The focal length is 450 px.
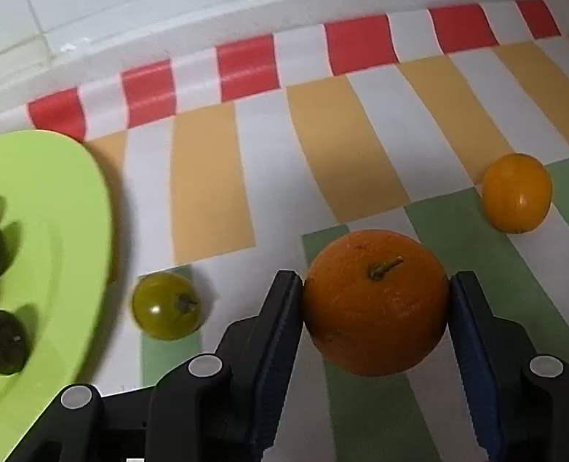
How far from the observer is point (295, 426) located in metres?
0.149

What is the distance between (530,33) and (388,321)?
27.0 centimetres

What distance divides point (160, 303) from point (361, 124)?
5.52 inches

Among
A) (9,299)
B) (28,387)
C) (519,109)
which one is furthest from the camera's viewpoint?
(519,109)

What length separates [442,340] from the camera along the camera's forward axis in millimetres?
157

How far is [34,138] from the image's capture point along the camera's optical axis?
242 mm

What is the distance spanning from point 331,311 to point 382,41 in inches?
8.58

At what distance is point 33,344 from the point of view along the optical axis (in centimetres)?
17.5

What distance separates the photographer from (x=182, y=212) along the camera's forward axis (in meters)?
0.216

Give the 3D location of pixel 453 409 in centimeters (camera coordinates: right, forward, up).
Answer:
(5.6, 14.1, -6.5)

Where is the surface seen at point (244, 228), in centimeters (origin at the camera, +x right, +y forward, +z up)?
(-1.8, 20.4, 0.1)

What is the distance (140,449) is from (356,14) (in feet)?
0.889

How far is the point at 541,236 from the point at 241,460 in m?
0.161

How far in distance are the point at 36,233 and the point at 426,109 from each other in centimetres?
22.5

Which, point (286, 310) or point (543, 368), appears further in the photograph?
point (286, 310)

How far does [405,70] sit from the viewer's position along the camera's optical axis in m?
0.254

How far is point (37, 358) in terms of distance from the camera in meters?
0.168

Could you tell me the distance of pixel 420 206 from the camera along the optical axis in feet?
0.638

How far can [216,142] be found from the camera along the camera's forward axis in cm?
24.1

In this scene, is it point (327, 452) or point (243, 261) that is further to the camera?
point (243, 261)

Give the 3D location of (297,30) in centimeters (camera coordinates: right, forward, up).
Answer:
(0.5, 26.2, 12.5)

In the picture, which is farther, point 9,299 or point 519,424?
point 9,299

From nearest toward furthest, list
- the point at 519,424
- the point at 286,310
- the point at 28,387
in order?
1. the point at 519,424
2. the point at 286,310
3. the point at 28,387
